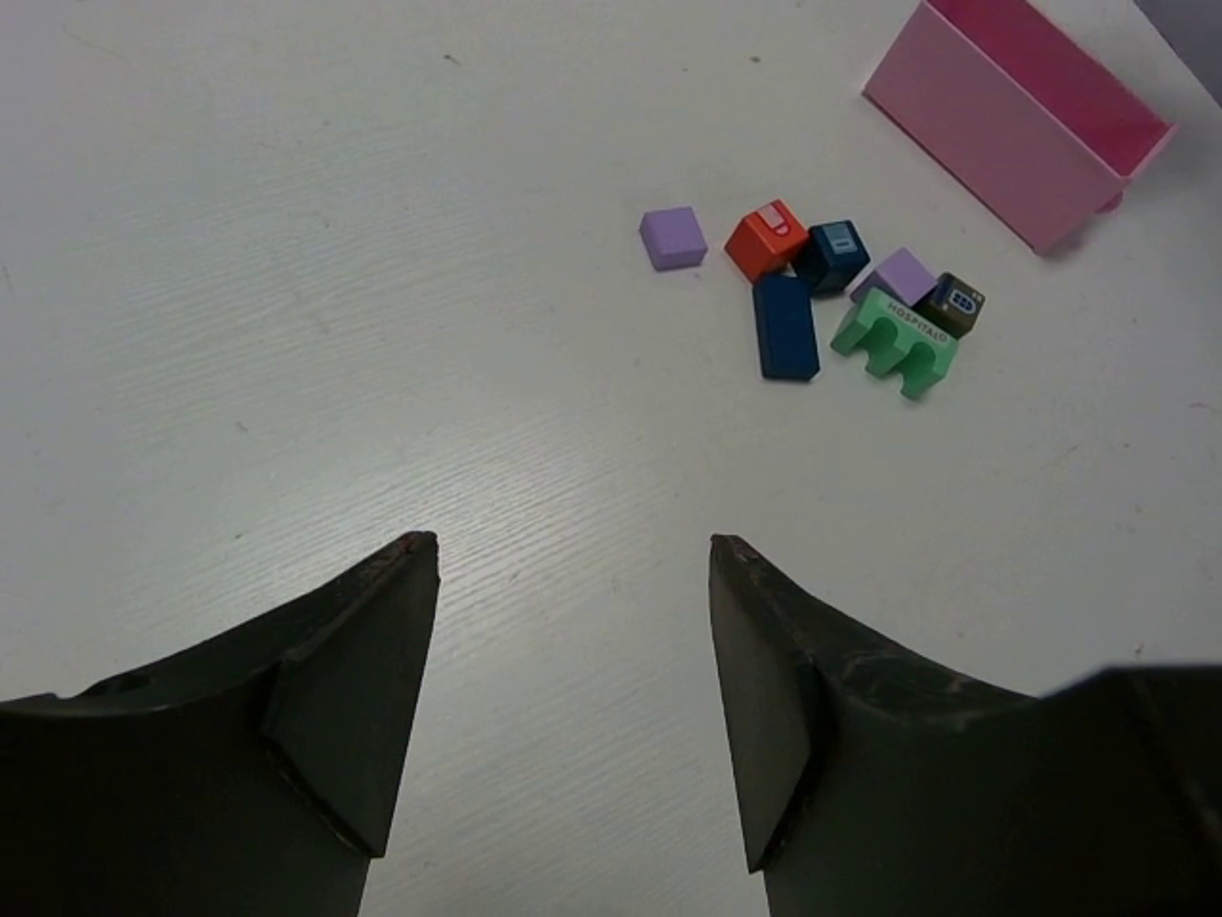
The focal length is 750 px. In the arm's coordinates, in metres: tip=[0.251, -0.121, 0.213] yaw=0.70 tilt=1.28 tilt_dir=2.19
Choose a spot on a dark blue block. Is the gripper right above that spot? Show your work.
Dark blue block: pixel (783, 297)
Going straight down, the gripper lands at: (475, 670)
Offset right in the image ≈ 0.158 m
Offset up in the image ≈ 0.207 m
Image right, in the arm's axes = (cos(yaw), sin(yaw)) = (cos(0.70), sin(0.70)) = (0.765, 0.644)
Image up, in the arm's axes = (-sin(yaw), cos(yaw)) = (-0.644, 0.765)
Move = offset right × image right + offset up × image up = 0.158 × (0.765, 0.644) + 0.207 × (-0.644, 0.765) = (-0.012, 0.260) m
Goal = tip + move = (0.251, -0.121) + (-0.012, 0.260) = (0.239, 0.139) m
Distance to move = √((-0.012)² + 0.260²) = 0.260 m
Lined up (within 0.02 m)? 0.260 ≥ 0.02, so no
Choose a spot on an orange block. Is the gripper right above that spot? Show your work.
Orange block: pixel (770, 234)
Going straight down, the gripper lands at: (475, 670)
Offset right in the image ≈ 0.145 m
Offset up in the image ≈ 0.236 m
Image right, in the arm's axes = (cos(yaw), sin(yaw)) = (cos(0.70), sin(0.70)) = (0.765, 0.644)
Image up, in the arm's axes = (-sin(yaw), cos(yaw)) = (-0.644, 0.765)
Move = offset right × image right + offset up × image up = 0.145 × (0.765, 0.644) + 0.236 × (-0.644, 0.765) = (-0.041, 0.274) m
Goal = tip + move = (0.251, -0.121) + (-0.041, 0.274) = (0.210, 0.153) m
Distance to move = √((-0.041)² + 0.274²) = 0.277 m
Lined up (within 0.02 m)? 0.277 ≥ 0.02, so no
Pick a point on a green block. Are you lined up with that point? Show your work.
Green block: pixel (902, 342)
Going straight down, the gripper lands at: (475, 670)
Offset right in the image ≈ 0.220 m
Offset up in the image ≈ 0.177 m
Image right, in the arm's axes = (cos(yaw), sin(yaw)) = (cos(0.70), sin(0.70)) = (0.765, 0.644)
Image up, in the arm's axes = (-sin(yaw), cos(yaw)) = (-0.644, 0.765)
Move = offset right × image right + offset up × image up = 0.220 × (0.765, 0.644) + 0.177 × (-0.644, 0.765) = (0.054, 0.277) m
Goal = tip + move = (0.251, -0.121) + (0.054, 0.277) = (0.305, 0.156) m
Distance to move = √(0.054² + 0.277²) = 0.282 m
Lined up (within 0.02 m)? 0.282 ≥ 0.02, so no
